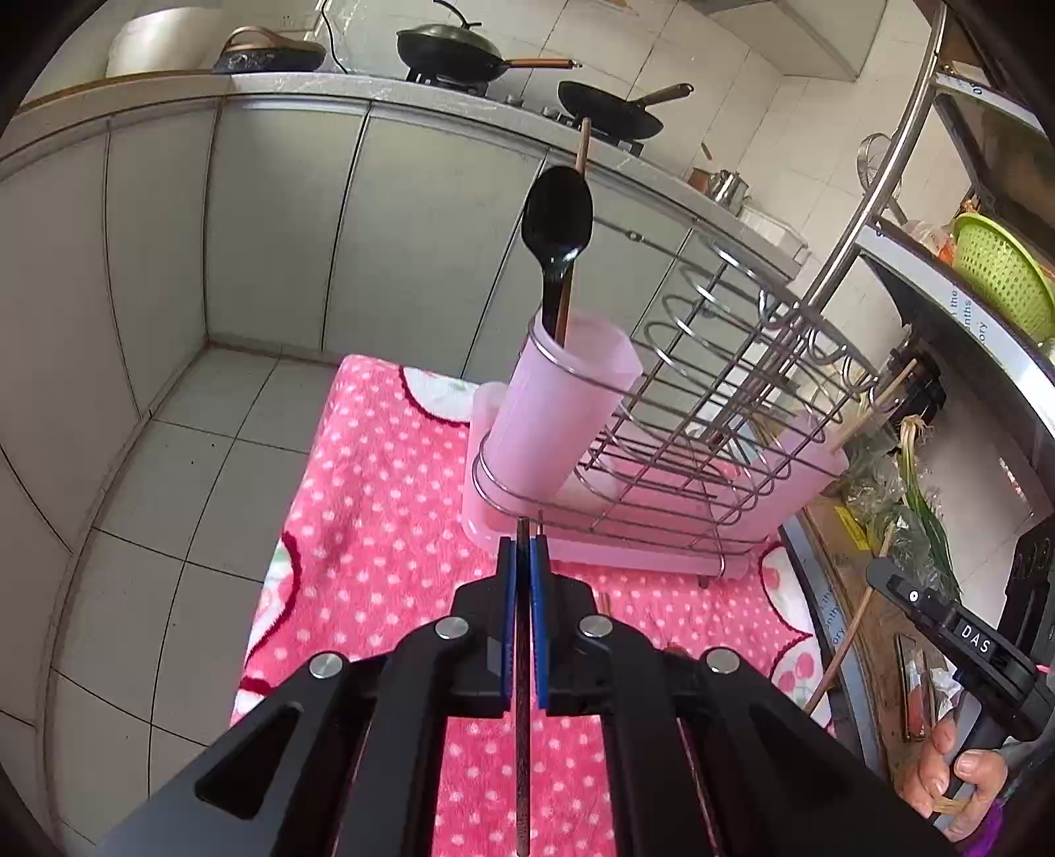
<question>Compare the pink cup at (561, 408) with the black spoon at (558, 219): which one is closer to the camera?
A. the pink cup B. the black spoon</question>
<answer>B.</answer>
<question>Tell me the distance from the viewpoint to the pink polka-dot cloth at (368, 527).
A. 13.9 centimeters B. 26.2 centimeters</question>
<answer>B.</answer>
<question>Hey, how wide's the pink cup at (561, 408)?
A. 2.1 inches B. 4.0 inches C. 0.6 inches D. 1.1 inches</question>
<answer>A.</answer>
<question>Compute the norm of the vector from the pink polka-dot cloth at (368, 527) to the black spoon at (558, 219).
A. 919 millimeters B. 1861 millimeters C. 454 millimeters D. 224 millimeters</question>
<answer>D.</answer>
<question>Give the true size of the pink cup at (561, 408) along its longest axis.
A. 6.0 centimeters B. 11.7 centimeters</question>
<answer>B.</answer>
